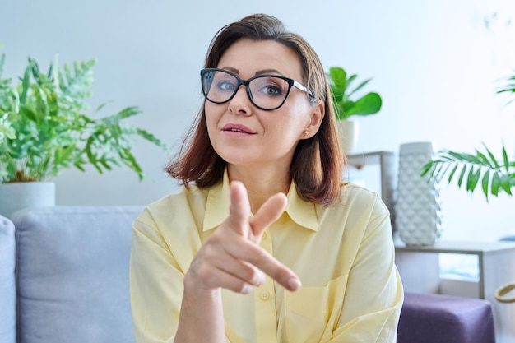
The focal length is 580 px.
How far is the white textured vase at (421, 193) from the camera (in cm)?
221.1
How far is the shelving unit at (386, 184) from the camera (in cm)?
231.1
